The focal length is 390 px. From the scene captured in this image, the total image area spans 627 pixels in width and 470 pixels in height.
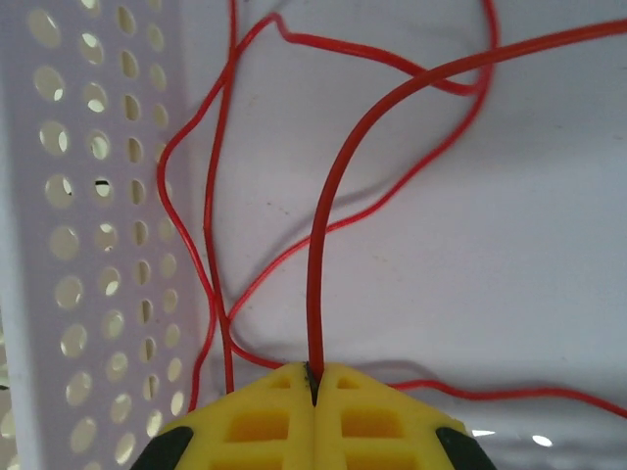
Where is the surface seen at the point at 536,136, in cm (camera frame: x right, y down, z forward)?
(7.9, -3.7, 13.6)

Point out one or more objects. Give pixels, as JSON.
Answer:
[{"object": "red cable", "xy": [315, 295]}]

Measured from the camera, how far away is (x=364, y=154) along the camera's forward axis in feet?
0.493

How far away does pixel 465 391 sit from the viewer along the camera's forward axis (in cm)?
15.2

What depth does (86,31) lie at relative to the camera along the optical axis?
11.8cm

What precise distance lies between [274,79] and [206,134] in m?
0.037

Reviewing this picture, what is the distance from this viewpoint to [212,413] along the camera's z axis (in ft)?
0.223

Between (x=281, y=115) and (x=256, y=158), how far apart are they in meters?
0.020

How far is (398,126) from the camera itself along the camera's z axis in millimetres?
147

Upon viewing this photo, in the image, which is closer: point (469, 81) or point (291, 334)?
point (469, 81)

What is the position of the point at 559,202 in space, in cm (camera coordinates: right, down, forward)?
(8.8, -1.3, 13.7)

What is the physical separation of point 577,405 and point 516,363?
26mm

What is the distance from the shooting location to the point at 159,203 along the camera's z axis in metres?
0.150

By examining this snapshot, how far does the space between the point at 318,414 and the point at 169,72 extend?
5.67 inches

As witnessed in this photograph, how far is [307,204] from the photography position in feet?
0.517

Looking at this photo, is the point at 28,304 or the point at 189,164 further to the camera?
the point at 189,164

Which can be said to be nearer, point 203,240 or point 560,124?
point 560,124

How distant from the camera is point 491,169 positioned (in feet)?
0.463
